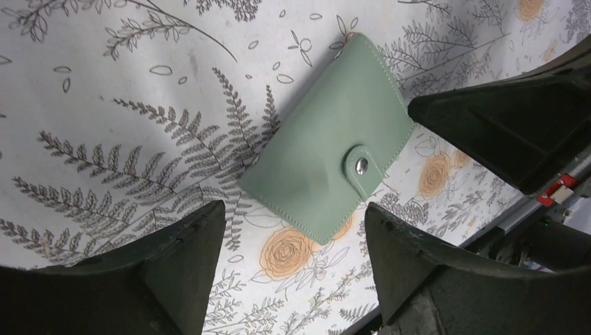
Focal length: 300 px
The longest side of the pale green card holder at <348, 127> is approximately 10.2 cm.
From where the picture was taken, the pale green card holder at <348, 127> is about 16.6 cm away.
